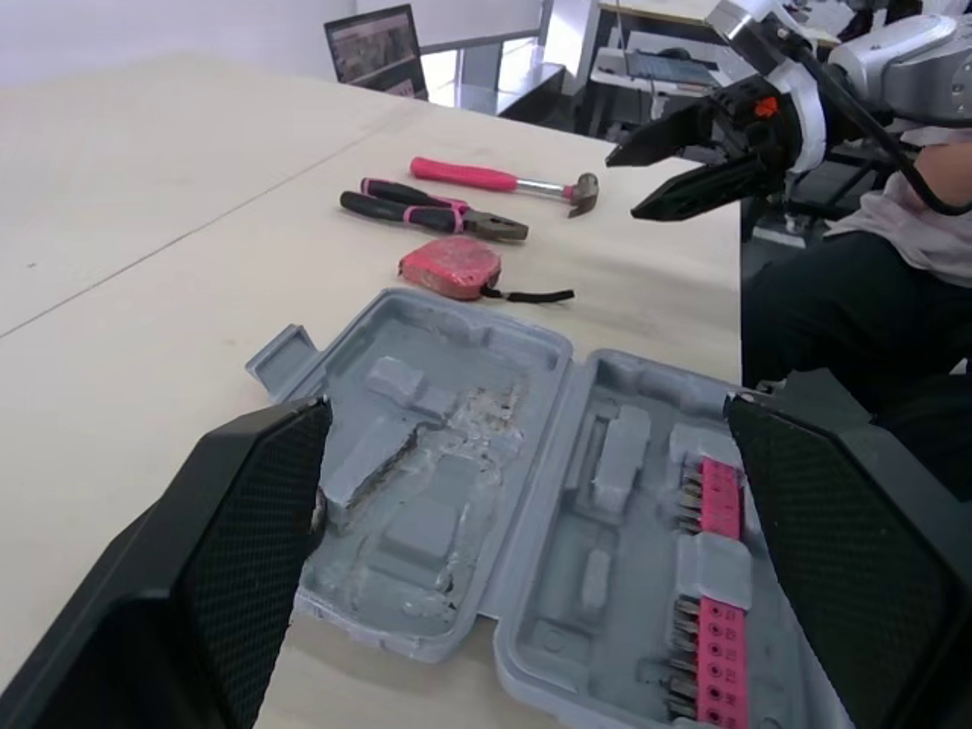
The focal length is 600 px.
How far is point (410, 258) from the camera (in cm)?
40.6
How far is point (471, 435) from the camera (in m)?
0.290
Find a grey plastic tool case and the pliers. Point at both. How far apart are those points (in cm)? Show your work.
Grey plastic tool case: pixel (501, 477), depth ≈ 27.0 cm
Pliers: pixel (383, 201), depth ≈ 47.8 cm
Difference across the image ≈ 20.5 cm
Depth difference = 47.8 − 27.0 = 20.8 cm
Total distance = √(difference across the image² + depth difference²) = √(20.5² + 20.8²) = 29.2 cm
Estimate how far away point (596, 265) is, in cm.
46.9
